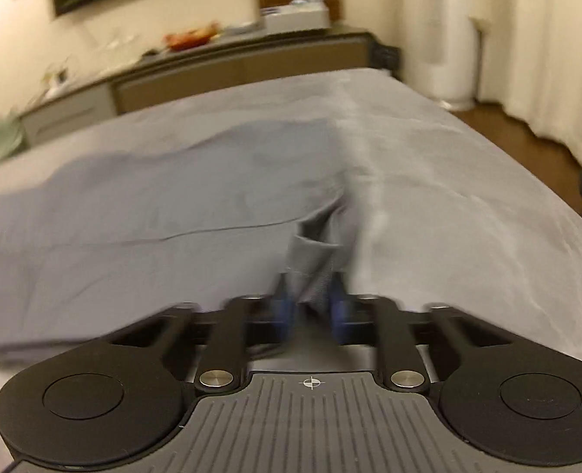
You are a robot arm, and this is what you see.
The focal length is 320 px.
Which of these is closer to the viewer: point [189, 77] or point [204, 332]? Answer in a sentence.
Point [204, 332] is nearer the lens.

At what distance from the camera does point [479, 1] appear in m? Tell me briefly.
1.0 m from the camera.

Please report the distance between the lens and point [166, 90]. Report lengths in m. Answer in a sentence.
It's about 1.2 m away.

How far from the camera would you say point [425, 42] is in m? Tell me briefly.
About 1.3 m from the camera.

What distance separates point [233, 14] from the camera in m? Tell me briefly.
About 1.3 m from the camera.

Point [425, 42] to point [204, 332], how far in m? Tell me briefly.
About 1.7 m apart.

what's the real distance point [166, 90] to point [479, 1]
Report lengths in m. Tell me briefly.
Looks like 1.5 m.

